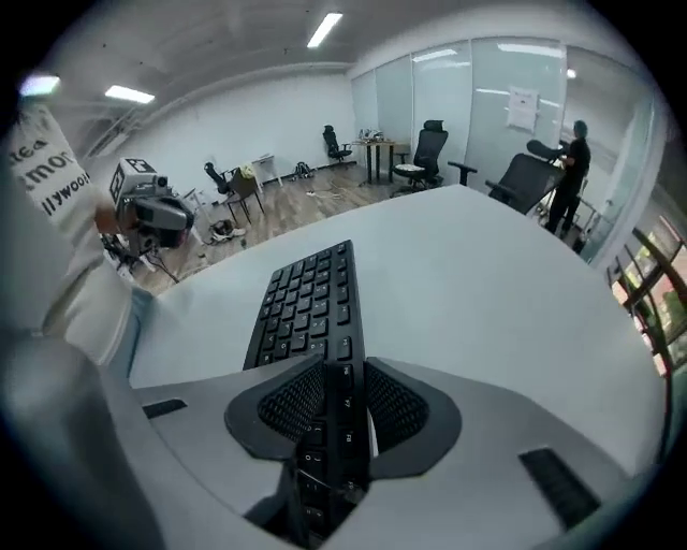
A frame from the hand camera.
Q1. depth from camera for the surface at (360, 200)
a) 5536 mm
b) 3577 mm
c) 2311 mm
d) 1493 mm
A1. c

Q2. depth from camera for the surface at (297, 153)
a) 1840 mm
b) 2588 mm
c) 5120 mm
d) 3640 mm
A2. d

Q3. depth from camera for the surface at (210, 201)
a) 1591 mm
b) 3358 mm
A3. b

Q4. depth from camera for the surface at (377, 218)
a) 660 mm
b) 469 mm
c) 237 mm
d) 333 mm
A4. d

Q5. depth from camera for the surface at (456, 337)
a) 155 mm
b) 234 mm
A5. a

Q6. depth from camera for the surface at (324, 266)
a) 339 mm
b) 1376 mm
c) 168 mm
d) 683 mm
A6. c

